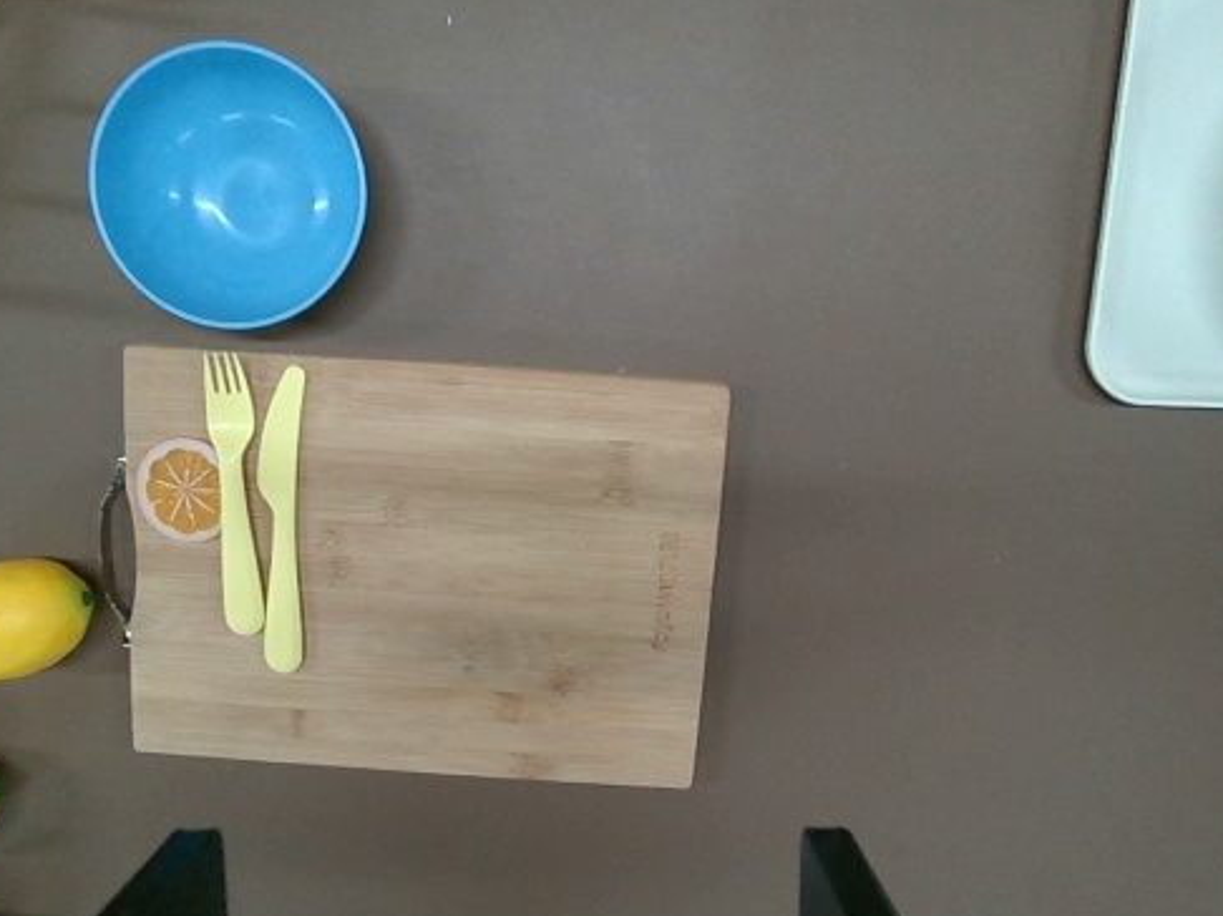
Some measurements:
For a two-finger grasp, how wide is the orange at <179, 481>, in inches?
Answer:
1.7 in.
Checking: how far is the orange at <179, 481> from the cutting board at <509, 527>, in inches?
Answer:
7.2 in.
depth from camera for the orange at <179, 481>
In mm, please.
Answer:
534 mm.
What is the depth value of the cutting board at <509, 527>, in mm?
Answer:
542 mm.
